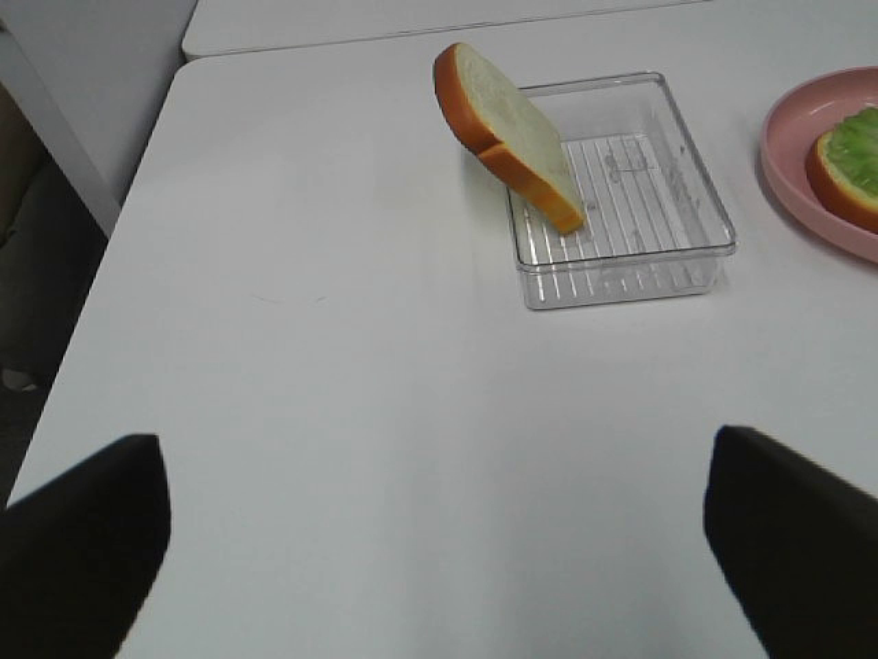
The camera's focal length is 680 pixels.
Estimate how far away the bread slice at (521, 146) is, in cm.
47.3
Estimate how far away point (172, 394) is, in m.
0.434
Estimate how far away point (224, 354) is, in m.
0.450
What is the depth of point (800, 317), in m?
0.425
